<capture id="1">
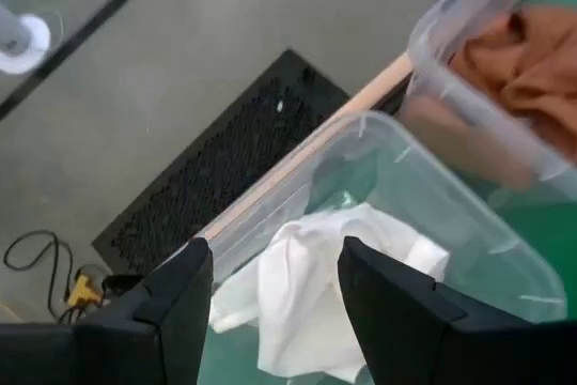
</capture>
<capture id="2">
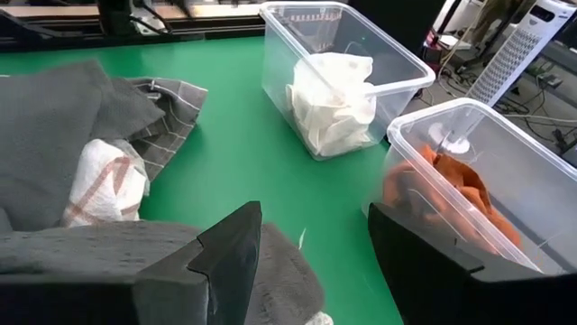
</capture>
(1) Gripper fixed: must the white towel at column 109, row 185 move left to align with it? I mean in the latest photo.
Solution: no
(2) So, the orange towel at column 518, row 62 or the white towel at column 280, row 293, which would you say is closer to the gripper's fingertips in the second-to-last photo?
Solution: white towel
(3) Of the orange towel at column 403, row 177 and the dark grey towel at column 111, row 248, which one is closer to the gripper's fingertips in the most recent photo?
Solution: dark grey towel
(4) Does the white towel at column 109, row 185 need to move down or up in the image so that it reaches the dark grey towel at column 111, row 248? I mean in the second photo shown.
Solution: down
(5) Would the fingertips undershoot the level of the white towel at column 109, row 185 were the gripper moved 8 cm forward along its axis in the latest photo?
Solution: yes
